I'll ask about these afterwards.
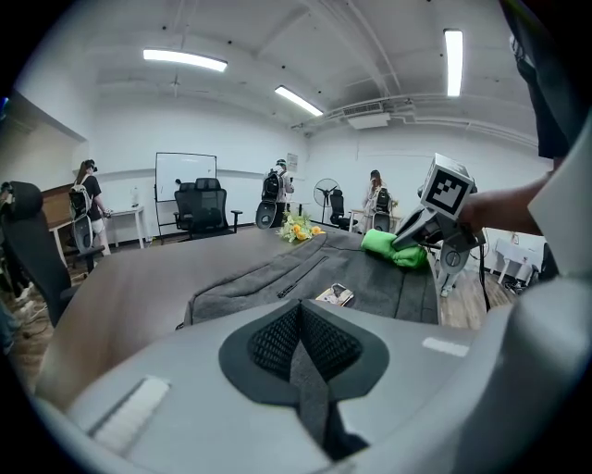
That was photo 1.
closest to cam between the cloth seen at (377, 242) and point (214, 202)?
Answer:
The cloth seen at (377, 242)
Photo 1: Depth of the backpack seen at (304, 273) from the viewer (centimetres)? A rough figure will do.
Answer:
Roughly 28 cm
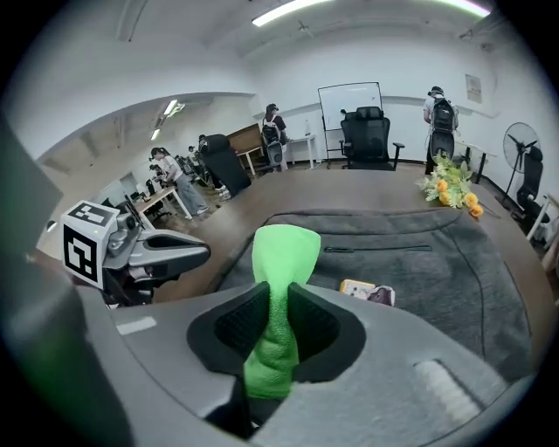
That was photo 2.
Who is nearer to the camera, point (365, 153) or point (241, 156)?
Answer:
Point (365, 153)
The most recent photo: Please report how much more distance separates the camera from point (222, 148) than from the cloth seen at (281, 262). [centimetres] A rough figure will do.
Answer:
Roughly 102 cm
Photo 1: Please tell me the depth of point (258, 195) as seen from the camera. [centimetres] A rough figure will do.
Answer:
Roughly 363 cm
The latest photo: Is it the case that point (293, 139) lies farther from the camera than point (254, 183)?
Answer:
Yes
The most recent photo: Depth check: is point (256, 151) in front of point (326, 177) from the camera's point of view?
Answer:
No
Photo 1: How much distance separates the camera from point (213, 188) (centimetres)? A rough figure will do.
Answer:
Roughly 162 cm
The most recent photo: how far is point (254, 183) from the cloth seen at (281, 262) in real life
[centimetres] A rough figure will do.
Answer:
Roughly 65 cm
